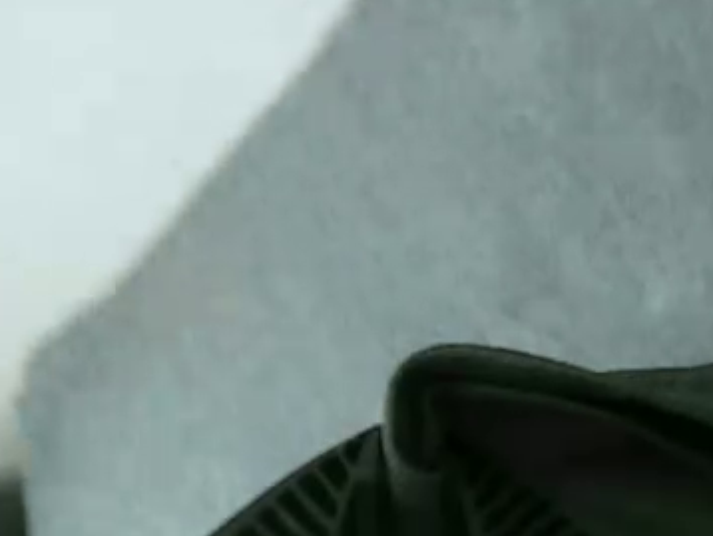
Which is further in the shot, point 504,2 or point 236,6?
point 236,6

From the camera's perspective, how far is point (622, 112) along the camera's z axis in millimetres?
340

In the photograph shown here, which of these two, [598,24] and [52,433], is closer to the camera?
[598,24]

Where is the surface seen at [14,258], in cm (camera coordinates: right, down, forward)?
(-20.2, -0.5, 56.6)

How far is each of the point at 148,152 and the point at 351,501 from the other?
0.447m

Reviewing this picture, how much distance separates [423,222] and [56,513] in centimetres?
32.8

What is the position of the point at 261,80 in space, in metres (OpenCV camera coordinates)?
(-0.052, -0.105, 0.519)

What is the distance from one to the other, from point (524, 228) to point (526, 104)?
0.183 feet

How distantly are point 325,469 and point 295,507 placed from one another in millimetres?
10

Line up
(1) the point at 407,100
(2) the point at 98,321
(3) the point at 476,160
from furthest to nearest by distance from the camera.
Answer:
1. (2) the point at 98,321
2. (1) the point at 407,100
3. (3) the point at 476,160

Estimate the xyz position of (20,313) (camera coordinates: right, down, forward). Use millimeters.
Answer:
(-212, 30, 603)

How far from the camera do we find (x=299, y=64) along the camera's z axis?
51.4 cm

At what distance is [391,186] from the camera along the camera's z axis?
42.9 cm

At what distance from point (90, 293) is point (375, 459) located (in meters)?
0.512

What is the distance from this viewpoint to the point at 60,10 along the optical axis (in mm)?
459

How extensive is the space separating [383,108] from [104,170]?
0.592 feet

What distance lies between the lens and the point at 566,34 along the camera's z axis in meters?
0.372

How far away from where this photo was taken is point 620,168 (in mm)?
334

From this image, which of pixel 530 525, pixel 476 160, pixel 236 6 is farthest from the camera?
pixel 236 6

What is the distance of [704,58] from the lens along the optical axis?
0.320 m

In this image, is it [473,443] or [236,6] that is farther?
[236,6]

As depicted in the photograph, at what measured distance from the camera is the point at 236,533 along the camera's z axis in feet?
0.352

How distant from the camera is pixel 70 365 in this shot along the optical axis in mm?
618
